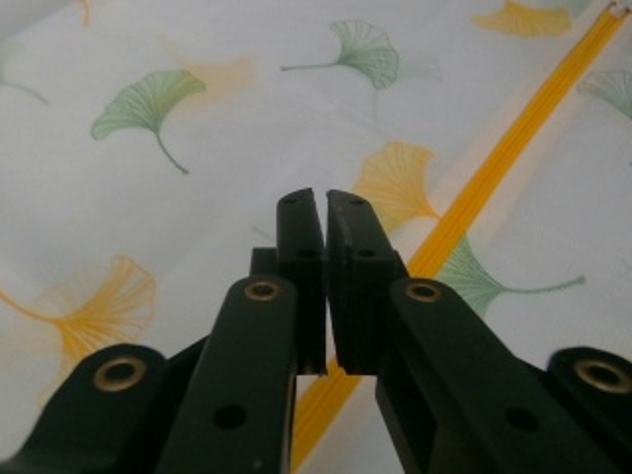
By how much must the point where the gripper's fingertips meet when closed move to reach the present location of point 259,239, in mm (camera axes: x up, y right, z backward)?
(-6, -20, -57)

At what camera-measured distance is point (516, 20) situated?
236 millimetres

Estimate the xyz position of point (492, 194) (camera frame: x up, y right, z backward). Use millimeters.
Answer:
(17, 72, -179)

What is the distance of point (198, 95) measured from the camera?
200mm

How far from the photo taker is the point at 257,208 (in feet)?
0.56

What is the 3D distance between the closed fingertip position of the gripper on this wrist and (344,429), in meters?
0.07

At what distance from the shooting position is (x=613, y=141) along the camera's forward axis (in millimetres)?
197

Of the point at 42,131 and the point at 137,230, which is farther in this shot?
the point at 42,131

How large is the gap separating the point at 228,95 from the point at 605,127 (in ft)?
0.57

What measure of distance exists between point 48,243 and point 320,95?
133 millimetres

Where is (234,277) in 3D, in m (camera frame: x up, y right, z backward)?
(-0.015, -0.030, -0.157)

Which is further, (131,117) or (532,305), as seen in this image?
(131,117)

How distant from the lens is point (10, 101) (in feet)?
0.64

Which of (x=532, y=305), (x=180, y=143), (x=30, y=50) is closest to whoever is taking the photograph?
(x=532, y=305)

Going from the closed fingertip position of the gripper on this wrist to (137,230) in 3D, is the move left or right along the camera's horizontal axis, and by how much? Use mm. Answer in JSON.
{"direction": "left", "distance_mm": 69}

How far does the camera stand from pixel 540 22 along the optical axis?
0.24 meters

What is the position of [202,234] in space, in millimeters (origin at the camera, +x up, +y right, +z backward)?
(1, -44, -165)

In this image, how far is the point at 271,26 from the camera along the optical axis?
22.5cm

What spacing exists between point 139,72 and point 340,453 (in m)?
0.19

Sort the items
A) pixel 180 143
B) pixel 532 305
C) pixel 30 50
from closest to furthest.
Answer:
pixel 532 305
pixel 180 143
pixel 30 50

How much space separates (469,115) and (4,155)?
208mm

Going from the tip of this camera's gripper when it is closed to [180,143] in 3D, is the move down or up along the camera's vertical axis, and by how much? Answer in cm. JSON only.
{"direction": "up", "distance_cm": 3.7}

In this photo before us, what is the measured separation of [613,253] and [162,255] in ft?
0.56

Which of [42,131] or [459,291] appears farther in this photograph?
[42,131]

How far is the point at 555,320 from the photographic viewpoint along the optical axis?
0.15 meters

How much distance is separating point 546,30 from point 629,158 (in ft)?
0.28

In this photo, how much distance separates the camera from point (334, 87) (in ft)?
0.67
